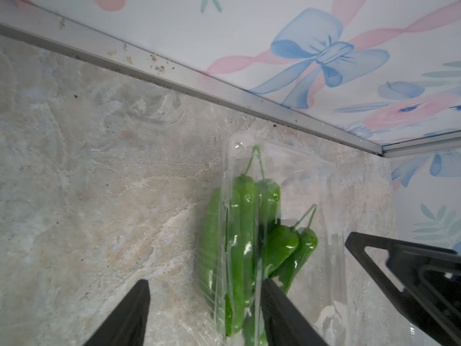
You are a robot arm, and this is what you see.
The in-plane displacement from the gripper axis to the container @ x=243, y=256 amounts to 1 in right and 1 in down.
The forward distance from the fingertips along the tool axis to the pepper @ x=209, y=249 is 2 in.
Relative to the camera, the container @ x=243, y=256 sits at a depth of 6 in.
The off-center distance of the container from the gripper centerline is 1 in right.
